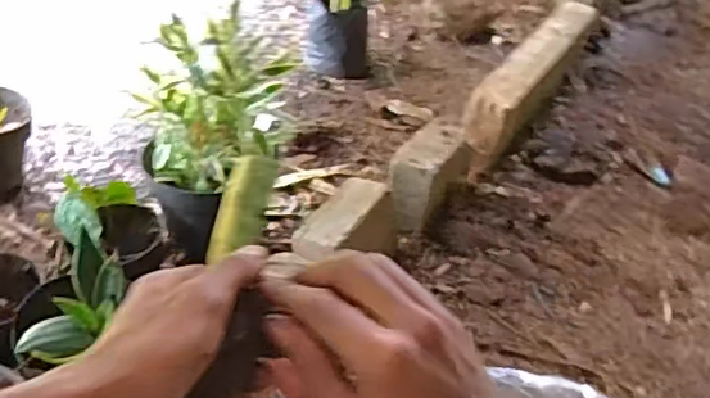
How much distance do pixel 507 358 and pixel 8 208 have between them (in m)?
0.89

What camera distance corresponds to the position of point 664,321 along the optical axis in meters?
1.18

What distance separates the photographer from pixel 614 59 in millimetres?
1868

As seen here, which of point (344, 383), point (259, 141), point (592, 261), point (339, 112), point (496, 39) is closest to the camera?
point (344, 383)

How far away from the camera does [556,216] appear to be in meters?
1.37

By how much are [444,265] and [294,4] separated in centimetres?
106.3

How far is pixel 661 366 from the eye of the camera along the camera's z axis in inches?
43.29

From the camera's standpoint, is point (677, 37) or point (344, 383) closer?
point (344, 383)

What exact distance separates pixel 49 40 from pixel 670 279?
1.56m

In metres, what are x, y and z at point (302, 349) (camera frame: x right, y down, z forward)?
(-0.025, 0.070, 0.333)

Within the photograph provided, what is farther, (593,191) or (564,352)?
(593,191)

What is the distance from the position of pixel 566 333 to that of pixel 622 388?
117 mm

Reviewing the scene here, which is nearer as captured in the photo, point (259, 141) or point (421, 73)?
point (259, 141)

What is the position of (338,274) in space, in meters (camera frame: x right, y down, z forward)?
(-0.008, 0.036, 0.344)

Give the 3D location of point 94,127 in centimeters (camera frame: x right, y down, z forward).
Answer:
(-55.7, -15.3, 152.3)

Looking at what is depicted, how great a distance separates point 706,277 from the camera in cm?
126.9

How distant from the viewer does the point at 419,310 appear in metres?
0.33

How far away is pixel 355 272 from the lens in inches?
13.45

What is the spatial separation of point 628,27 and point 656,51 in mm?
167

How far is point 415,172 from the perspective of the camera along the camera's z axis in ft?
3.96

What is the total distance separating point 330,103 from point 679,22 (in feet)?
3.58

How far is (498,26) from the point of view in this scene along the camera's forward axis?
206.0 centimetres

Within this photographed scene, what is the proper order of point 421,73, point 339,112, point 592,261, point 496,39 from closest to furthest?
1. point 592,261
2. point 339,112
3. point 421,73
4. point 496,39
